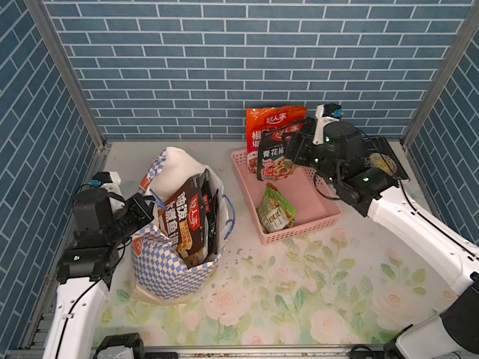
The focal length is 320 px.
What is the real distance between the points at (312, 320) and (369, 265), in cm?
23.9
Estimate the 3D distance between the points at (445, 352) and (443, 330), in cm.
9.0
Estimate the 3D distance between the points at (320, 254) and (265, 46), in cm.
64.7
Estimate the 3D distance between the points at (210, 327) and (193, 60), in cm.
77.3
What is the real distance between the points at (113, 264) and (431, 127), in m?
1.104
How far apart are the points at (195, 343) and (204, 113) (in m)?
0.742
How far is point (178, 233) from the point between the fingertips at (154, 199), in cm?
12.6
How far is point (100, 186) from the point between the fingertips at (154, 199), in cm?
13.6
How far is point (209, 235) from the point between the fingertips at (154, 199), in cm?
15.9
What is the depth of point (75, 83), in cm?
104.8
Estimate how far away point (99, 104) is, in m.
1.141
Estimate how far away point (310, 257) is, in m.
0.939
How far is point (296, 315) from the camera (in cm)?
83.6
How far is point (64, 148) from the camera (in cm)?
103.8
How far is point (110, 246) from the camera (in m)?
0.570
